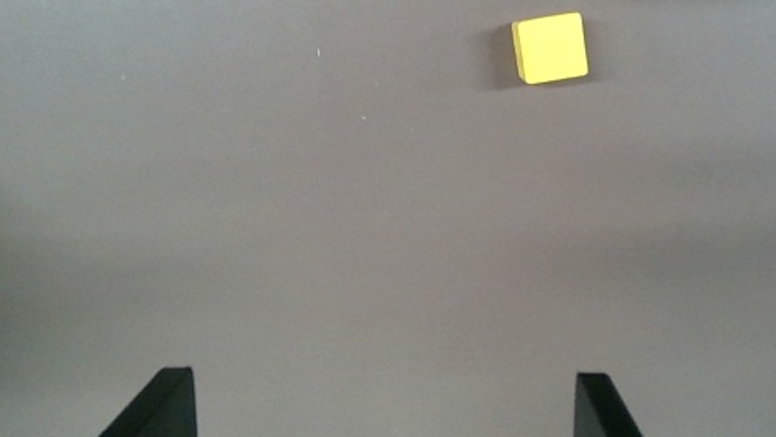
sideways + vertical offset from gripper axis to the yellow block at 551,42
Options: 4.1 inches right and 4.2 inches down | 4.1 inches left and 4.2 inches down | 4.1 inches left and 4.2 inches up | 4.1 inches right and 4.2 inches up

4.1 inches right and 4.2 inches up

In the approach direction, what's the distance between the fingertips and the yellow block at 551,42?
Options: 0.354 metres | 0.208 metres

0.354 metres

